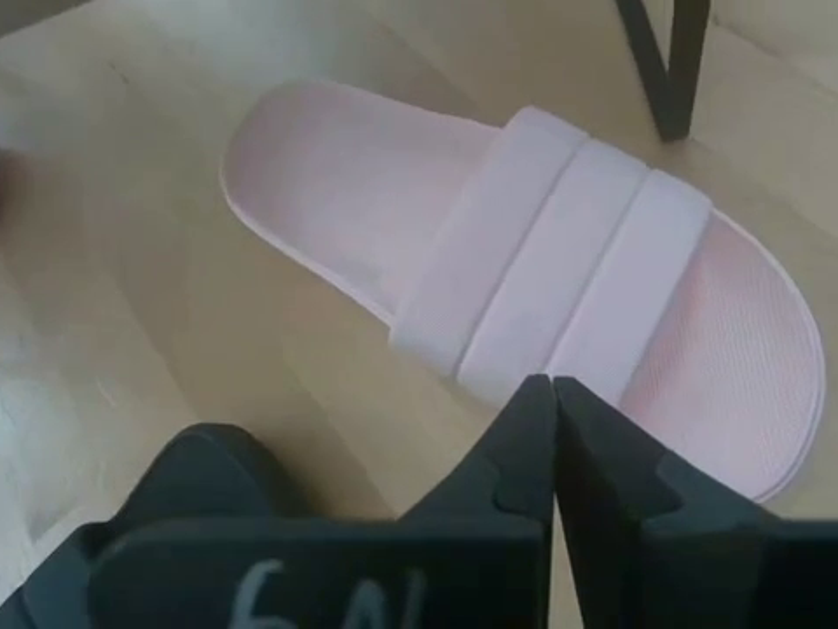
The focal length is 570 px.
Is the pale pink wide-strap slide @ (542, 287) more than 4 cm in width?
Yes

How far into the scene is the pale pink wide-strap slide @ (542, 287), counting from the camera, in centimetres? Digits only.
17.0

